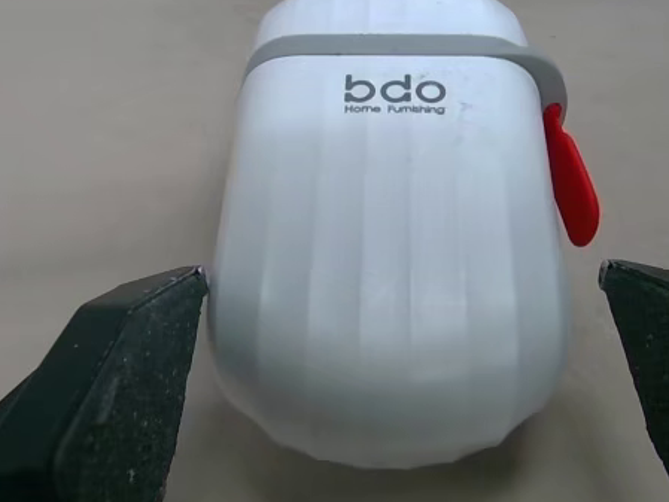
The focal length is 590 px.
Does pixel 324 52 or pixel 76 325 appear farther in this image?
pixel 324 52

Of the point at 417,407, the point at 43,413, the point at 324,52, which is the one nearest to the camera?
the point at 43,413

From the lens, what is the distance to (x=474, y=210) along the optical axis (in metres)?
0.094

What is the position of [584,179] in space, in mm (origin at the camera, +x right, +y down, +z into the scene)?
(48, -14, 108)

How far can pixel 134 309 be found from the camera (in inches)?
3.02

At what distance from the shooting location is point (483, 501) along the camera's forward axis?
9.6 cm

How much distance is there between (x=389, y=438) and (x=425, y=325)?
0.66 inches

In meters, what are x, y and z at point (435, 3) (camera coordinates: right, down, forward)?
(0.022, -0.053, 0.123)

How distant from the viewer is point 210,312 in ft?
0.308

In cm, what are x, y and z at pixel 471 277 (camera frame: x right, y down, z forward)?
(2.1, 0.4, 8.7)

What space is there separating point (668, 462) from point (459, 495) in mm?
33

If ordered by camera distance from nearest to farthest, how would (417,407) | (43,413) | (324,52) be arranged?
1. (43,413)
2. (417,407)
3. (324,52)

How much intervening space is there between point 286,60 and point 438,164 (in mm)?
41

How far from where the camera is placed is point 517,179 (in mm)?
97

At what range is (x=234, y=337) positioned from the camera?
0.089m

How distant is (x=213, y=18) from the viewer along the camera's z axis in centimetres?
19.7

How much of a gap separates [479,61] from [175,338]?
75mm

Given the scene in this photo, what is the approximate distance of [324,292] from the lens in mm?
87

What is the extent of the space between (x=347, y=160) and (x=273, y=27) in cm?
4.4

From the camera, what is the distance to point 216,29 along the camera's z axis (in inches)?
7.62

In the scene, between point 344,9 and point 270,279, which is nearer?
point 270,279

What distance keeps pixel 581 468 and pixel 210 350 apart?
0.210 feet

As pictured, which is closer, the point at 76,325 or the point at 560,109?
the point at 76,325
